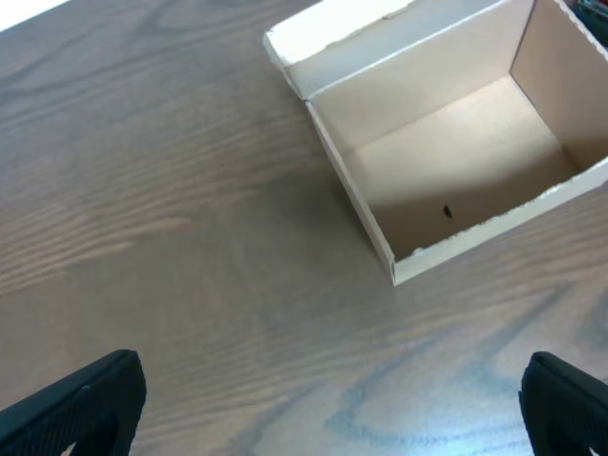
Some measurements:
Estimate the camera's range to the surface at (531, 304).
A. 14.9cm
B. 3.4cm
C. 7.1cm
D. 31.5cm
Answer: D.
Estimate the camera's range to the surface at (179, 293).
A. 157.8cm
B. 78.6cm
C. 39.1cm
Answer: C.
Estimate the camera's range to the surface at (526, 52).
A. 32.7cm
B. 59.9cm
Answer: A.
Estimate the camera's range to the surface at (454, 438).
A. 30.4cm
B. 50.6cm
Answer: A.
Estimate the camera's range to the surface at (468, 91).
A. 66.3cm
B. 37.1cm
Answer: B.
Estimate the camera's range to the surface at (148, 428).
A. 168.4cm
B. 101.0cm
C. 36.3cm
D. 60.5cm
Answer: C.
